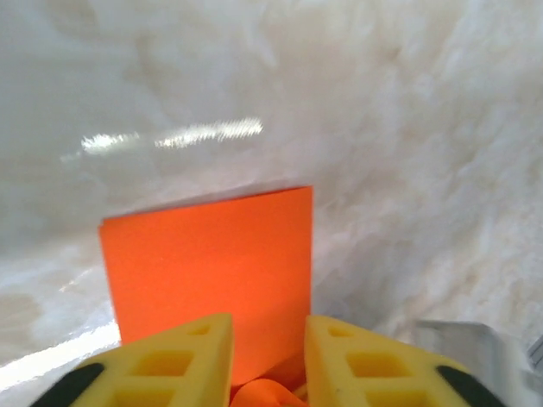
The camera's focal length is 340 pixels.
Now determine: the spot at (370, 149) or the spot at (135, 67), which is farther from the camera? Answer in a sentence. Seen from the camera, of the spot at (370, 149) and the spot at (135, 67) the further one is the spot at (370, 149).
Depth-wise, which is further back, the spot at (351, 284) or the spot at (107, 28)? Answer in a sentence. When the spot at (351, 284) and the spot at (107, 28) are compared by camera distance, the farther is the spot at (351, 284).
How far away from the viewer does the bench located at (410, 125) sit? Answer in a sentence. Seen from the camera, the bench located at (410, 125) lies at a depth of 20.7 centimetres.
